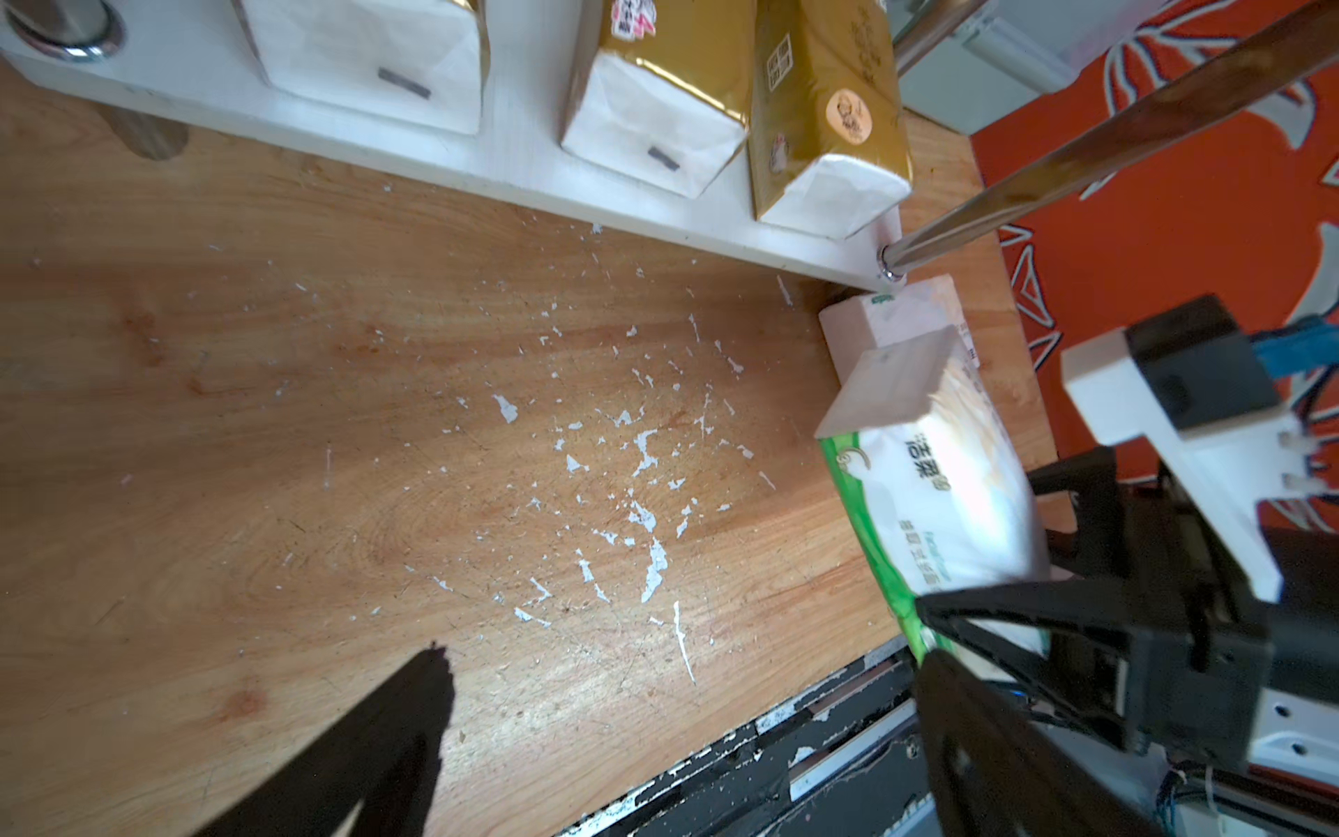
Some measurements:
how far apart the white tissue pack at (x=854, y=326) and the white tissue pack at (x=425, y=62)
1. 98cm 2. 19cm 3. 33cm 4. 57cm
3
